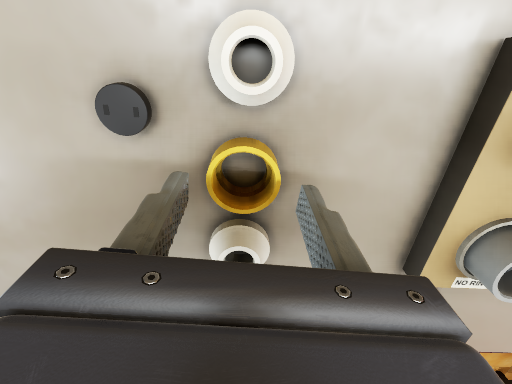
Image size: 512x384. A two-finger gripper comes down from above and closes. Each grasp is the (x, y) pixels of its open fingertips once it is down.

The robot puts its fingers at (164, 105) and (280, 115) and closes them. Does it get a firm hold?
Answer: No

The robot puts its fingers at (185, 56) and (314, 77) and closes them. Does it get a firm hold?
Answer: Yes

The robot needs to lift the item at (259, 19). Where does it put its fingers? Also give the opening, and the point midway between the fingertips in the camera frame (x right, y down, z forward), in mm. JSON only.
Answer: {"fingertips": [[204, 95], [305, 23]], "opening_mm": 72, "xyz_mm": [-2, -79, 161]}

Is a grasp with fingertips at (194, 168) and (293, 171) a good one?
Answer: Yes

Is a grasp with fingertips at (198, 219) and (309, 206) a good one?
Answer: No

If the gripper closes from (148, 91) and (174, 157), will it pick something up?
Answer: No

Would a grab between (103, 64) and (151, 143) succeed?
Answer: Yes

